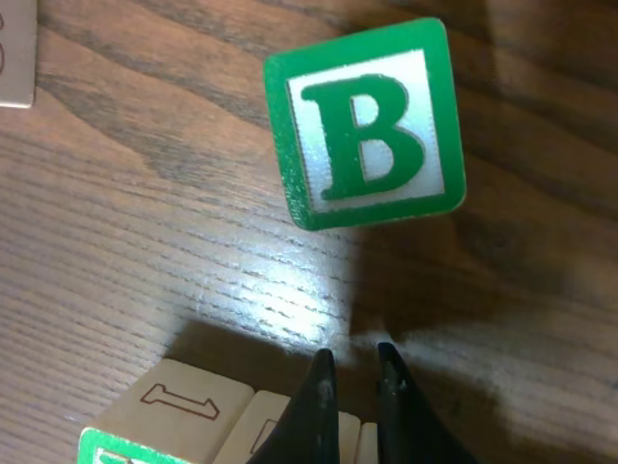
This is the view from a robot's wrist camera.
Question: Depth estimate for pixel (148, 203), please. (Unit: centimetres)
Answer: 11.4

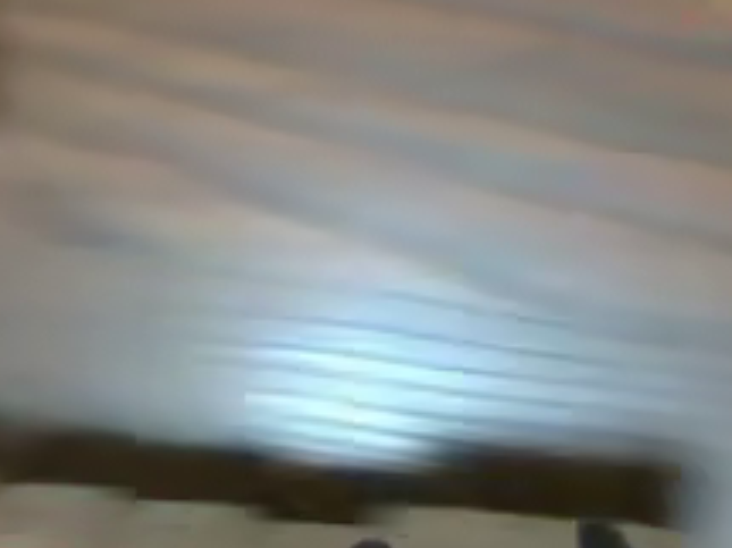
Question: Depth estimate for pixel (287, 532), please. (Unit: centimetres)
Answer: 23.7

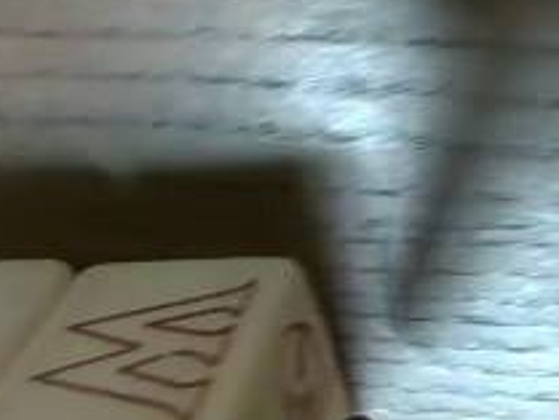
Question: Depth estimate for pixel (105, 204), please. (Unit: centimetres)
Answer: 10.7

